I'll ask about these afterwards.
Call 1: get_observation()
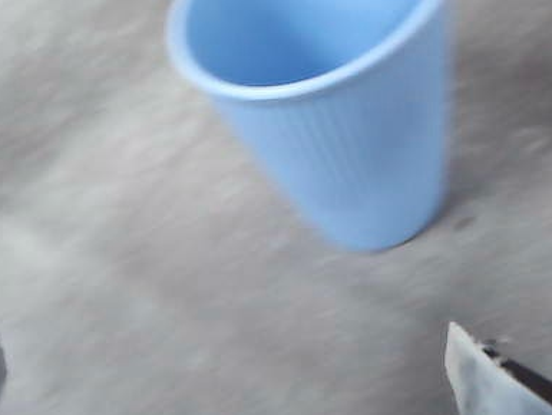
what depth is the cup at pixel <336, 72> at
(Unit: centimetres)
16.7cm
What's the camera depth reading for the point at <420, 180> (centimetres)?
22.4cm
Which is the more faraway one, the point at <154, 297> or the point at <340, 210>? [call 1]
the point at <154, 297>
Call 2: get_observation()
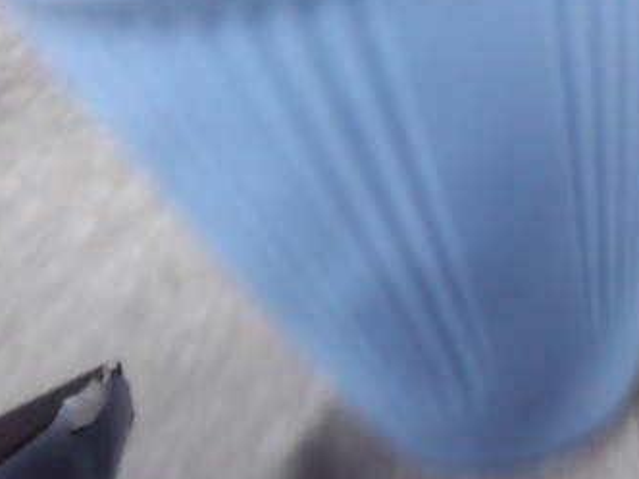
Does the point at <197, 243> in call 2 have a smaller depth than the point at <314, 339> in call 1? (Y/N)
Y
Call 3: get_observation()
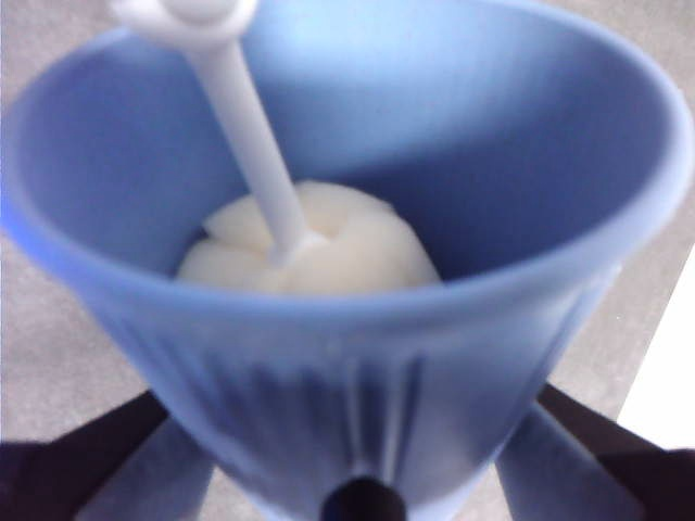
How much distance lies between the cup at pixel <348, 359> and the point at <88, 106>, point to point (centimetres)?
6.0cm
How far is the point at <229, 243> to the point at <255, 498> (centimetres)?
4.9cm
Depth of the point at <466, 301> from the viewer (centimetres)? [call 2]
9.9cm
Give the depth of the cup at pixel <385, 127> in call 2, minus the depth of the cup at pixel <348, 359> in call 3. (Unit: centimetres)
2.8cm
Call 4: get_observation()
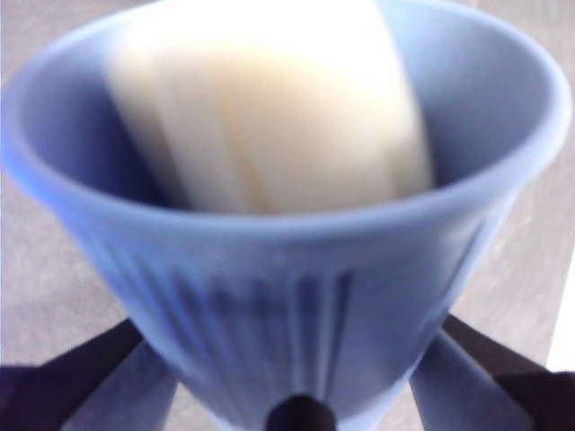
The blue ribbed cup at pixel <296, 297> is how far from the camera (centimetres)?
6.8cm
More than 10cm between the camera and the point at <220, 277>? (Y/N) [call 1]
Y
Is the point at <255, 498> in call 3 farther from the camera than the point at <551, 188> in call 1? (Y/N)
N
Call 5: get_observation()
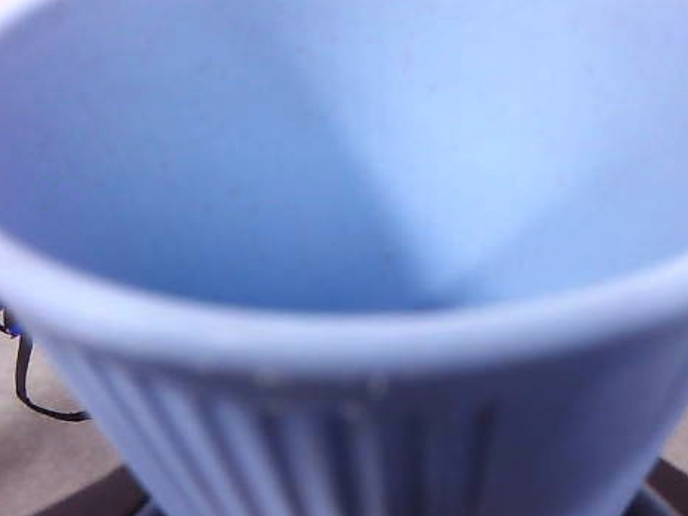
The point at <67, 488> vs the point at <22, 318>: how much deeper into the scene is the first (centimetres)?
45.4cm
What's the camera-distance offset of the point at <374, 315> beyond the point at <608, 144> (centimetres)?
3.7cm
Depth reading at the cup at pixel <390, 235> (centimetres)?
12.3cm
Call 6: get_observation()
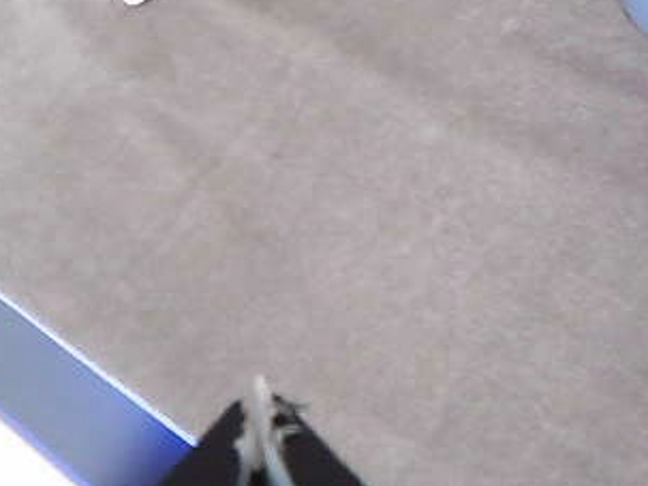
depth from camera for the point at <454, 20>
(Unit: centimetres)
42.3cm
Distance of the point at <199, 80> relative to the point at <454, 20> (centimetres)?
11.8cm
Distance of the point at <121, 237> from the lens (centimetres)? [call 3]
8.4cm
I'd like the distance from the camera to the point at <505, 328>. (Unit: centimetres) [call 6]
37.2cm
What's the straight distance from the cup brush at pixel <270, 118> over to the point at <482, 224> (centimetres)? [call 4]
8.4cm
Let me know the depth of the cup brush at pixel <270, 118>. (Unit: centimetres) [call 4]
12.3cm
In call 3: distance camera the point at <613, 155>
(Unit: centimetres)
7.4cm
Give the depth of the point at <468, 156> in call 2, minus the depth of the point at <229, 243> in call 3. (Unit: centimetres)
-2.2cm
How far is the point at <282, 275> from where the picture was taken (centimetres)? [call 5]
12.0cm
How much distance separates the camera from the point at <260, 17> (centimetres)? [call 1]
22.8cm
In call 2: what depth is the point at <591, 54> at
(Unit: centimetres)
7.8cm
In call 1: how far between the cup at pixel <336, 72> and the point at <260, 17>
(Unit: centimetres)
7.2cm
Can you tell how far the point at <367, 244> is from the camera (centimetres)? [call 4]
6.8cm
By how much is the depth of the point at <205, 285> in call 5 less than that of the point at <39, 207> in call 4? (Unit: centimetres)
5.5cm
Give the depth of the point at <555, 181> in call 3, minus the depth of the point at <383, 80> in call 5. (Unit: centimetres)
-2.1cm
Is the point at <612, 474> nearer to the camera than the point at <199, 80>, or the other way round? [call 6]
the point at <612, 474>
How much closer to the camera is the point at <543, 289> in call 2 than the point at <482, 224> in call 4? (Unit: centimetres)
4.5cm
